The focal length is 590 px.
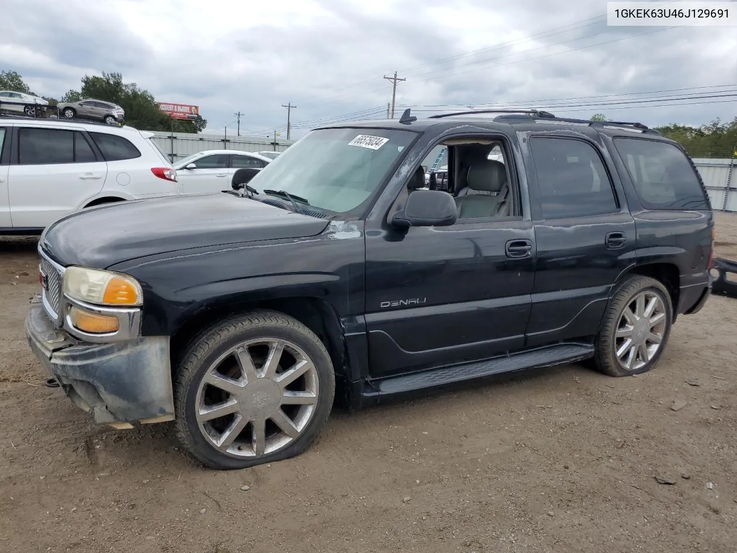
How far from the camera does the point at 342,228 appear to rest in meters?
3.15

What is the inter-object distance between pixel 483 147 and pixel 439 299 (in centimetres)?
130

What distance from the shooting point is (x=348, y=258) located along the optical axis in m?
3.10

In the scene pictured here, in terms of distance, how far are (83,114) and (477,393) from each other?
21.5 meters

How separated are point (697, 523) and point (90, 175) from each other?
7.36 metres

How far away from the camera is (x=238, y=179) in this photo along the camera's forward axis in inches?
190

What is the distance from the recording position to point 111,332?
2632 mm

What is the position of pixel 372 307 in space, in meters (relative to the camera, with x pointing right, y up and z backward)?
(0.02, -0.17, -3.22)

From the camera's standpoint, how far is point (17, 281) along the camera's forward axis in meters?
6.66

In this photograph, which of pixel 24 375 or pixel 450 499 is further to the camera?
pixel 24 375

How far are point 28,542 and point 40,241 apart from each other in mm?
1692

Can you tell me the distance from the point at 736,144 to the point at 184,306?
50.8m

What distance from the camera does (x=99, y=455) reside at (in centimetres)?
310

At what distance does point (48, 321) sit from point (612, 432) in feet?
10.9

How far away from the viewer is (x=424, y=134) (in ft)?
11.6

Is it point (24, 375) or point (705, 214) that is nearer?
point (24, 375)

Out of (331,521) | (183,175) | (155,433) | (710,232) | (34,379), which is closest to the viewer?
(331,521)

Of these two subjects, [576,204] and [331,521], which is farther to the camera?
[576,204]

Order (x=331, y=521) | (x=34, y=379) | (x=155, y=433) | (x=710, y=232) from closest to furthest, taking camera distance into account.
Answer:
(x=331, y=521) < (x=155, y=433) < (x=34, y=379) < (x=710, y=232)

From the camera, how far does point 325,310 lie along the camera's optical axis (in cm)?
313

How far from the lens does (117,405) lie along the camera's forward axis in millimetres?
2690

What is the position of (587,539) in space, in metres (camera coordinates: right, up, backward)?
(0.98, -1.18, -2.62)

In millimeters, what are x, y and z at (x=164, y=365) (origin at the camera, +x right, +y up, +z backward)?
(-947, -414, -2723)
